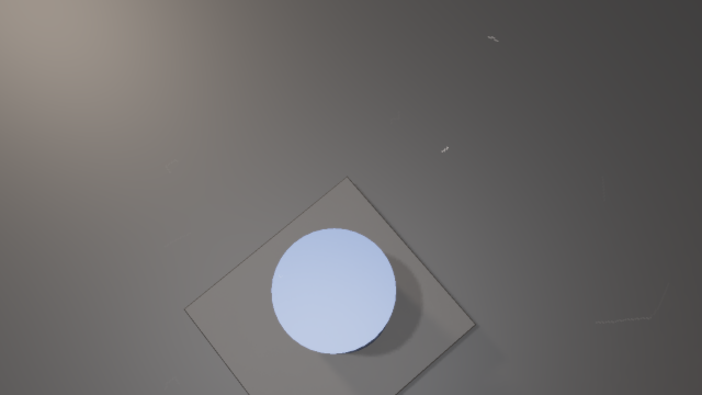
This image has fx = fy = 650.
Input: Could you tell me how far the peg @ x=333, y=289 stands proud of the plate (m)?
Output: 0.055 m
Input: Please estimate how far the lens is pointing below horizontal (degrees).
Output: 76°
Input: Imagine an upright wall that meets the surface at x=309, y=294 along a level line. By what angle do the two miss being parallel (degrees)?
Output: 90°
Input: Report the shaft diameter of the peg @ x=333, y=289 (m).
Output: 0.041 m
